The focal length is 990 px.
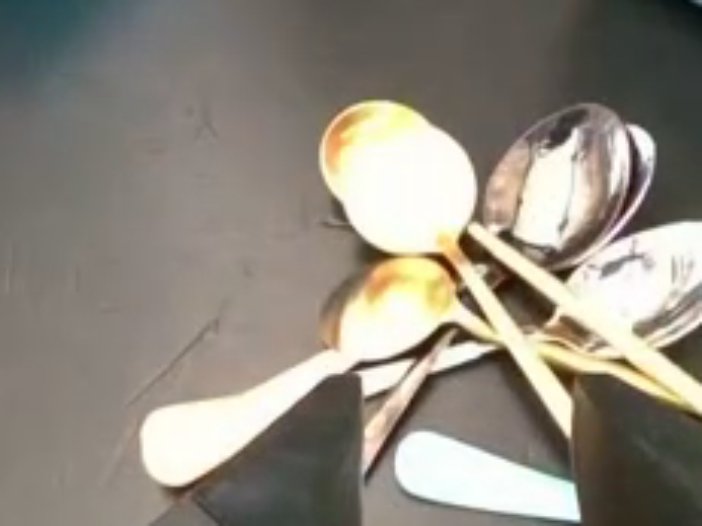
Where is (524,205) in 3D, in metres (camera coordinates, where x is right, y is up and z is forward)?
(0.049, 0.016, 0.276)

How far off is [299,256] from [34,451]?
92mm

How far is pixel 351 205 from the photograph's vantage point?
11.36 inches

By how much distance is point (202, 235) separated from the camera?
0.305 meters

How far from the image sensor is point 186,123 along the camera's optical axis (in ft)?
1.090

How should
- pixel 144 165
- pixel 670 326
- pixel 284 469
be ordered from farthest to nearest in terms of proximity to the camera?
pixel 144 165 > pixel 670 326 > pixel 284 469

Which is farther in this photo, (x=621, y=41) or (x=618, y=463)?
(x=621, y=41)

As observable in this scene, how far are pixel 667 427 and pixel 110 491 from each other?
200 millimetres

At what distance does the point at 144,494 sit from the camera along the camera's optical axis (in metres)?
0.260

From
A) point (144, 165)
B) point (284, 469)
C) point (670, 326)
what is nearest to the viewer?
point (284, 469)

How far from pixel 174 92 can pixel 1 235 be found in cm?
7.6

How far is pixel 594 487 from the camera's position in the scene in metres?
0.097

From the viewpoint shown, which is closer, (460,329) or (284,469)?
(284,469)

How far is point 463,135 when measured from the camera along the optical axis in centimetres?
31.9

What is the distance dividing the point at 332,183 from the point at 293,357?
54mm

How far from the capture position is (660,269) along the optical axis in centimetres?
25.7

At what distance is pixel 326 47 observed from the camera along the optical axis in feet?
1.136

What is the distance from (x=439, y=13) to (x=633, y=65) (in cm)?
7.1

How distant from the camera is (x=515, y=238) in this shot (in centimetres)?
27.8

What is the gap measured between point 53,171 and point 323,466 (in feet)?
0.875

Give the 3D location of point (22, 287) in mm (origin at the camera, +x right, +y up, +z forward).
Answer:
(-100, -7, 301)

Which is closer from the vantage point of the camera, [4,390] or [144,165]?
[4,390]

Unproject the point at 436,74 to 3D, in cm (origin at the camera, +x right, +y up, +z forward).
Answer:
(2.9, 6.5, 33.5)
